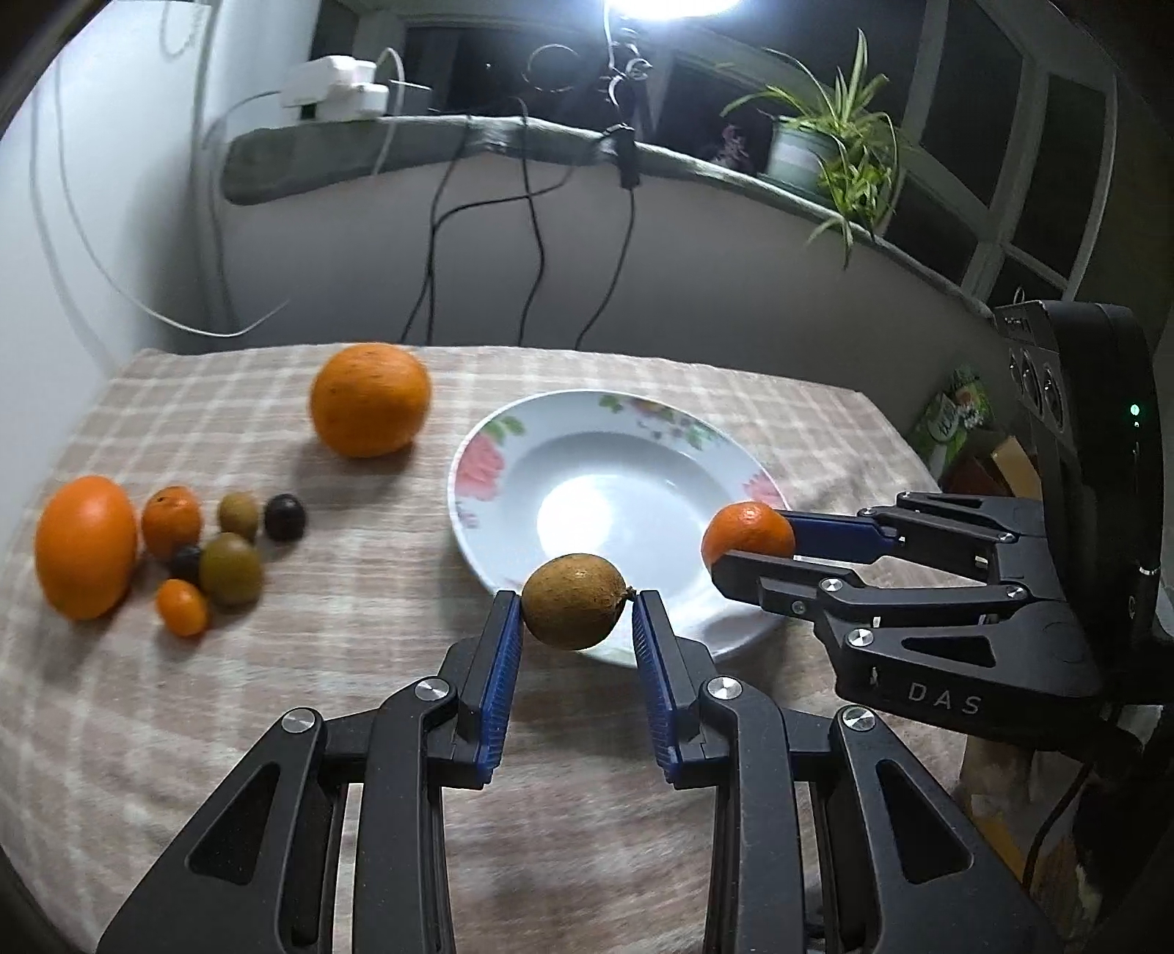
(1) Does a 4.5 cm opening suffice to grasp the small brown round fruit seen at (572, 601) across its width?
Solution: Yes
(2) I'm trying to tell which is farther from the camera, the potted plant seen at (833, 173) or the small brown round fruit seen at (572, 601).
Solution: The potted plant
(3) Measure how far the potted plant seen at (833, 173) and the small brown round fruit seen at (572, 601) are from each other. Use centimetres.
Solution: ~49.1 cm
